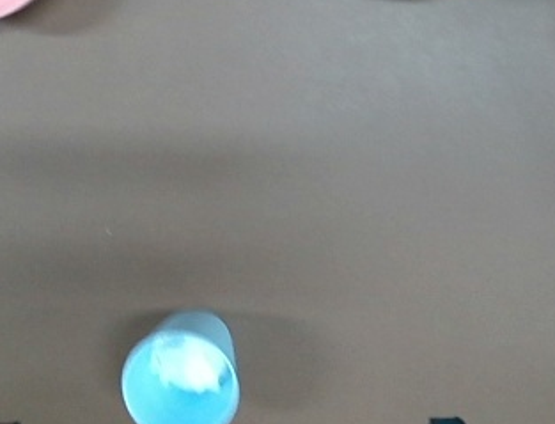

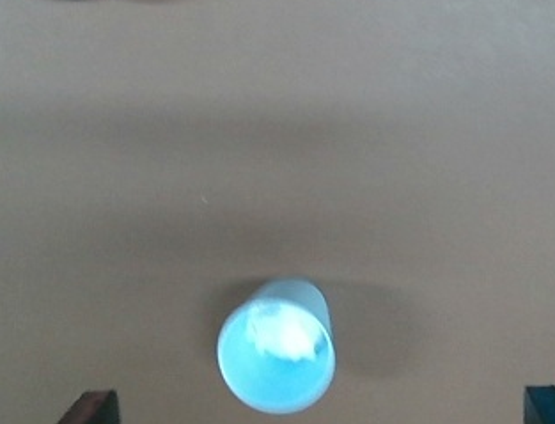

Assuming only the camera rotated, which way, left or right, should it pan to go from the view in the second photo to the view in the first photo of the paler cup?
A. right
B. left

A.

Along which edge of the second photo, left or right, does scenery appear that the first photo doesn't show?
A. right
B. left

B.

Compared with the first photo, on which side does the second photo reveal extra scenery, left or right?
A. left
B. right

A.

